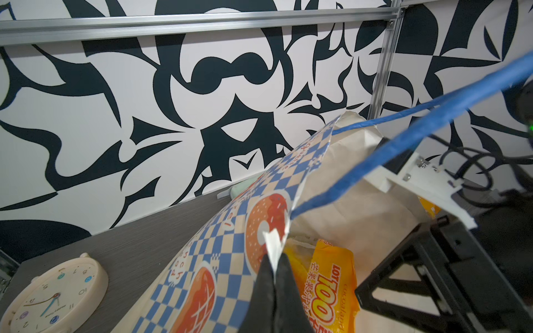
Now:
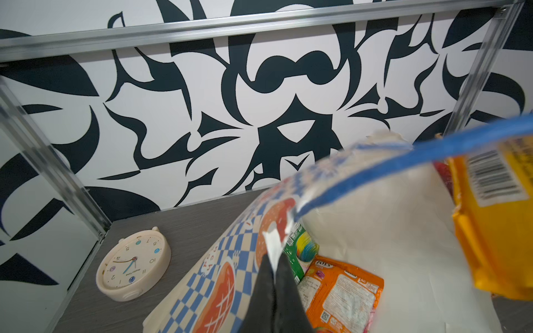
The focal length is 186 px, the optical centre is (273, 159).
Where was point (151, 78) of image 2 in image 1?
[62, 81]
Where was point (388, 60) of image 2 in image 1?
[314, 61]
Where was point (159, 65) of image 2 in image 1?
[70, 67]
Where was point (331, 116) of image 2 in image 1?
[272, 113]
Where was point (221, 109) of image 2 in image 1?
[157, 112]
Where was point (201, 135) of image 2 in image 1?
[136, 142]
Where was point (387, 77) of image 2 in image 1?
[315, 76]
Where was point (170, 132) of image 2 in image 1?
[95, 142]
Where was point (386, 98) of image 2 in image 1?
[318, 95]
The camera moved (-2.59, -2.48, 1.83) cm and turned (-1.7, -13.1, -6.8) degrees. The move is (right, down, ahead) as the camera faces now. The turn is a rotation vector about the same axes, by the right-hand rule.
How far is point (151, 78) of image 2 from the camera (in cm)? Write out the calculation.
Same point in image 1: (62, 81)
Lens distortion: small, but non-square pixels can throw off triangulation
Estimated depth: about 41.0 cm
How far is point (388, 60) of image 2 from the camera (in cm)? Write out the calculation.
Same point in image 1: (314, 61)
Lens distortion: small, but non-square pixels can throw off triangulation
Estimated depth: about 52.5 cm
